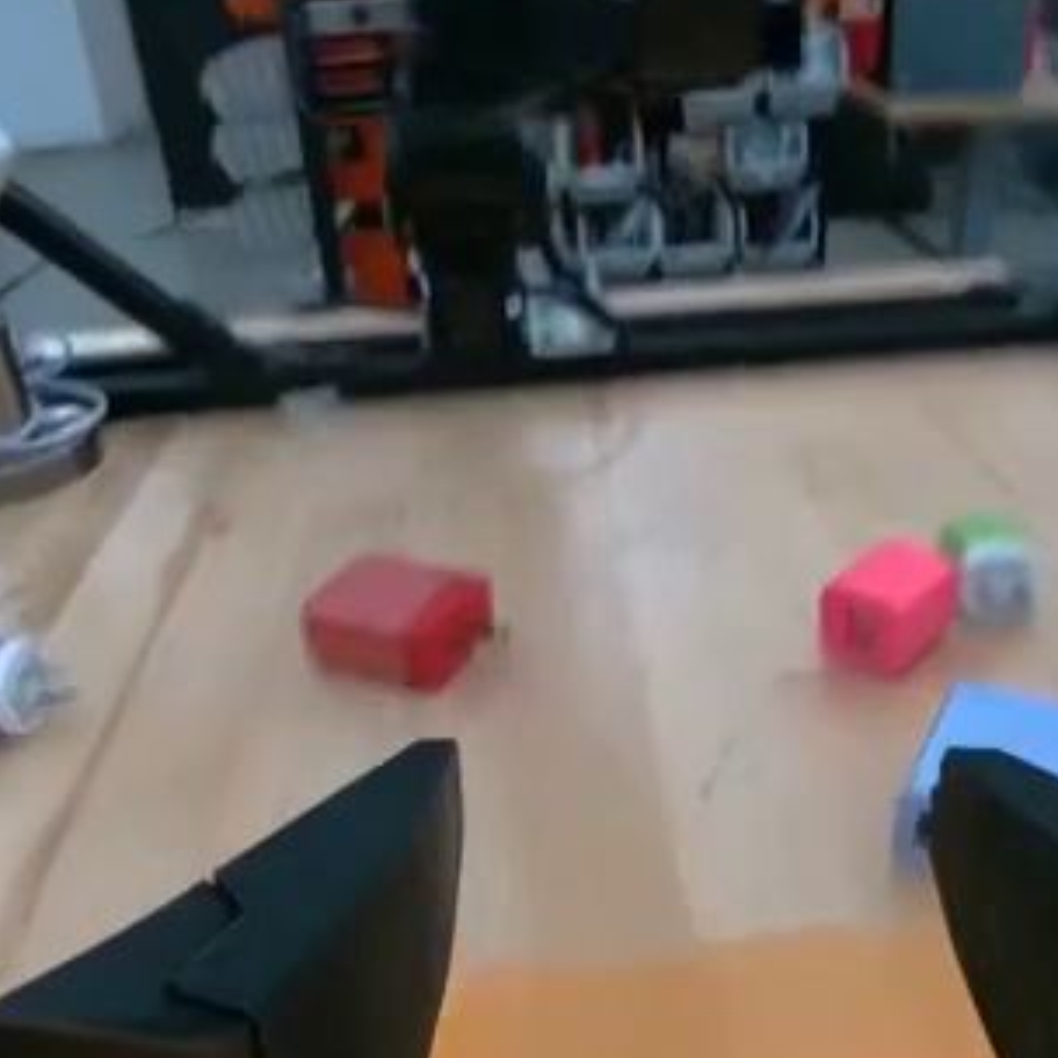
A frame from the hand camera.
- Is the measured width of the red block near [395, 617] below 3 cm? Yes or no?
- No
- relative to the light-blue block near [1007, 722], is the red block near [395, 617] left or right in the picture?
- Left
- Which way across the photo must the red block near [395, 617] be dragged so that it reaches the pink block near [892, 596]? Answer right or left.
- Right
